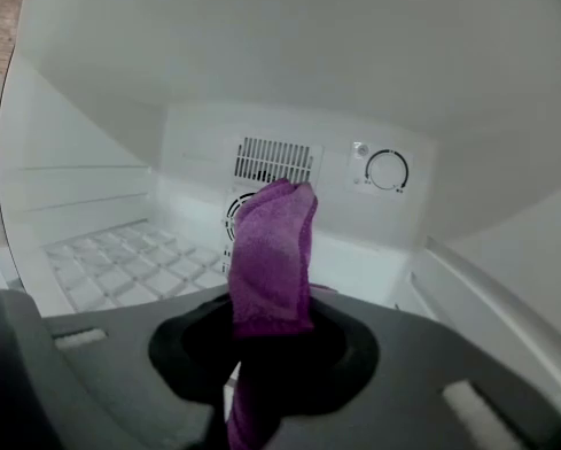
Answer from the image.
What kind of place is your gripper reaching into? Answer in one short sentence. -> It's reaching into what looks like the white interior of a fridge or freezer.
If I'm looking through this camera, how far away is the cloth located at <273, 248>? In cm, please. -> 9.2
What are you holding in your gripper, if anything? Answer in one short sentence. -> I'm holding a purple cloth.
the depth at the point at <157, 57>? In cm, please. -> 7.2
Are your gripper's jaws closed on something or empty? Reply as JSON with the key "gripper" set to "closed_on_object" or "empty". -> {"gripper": "closed_on_object"}
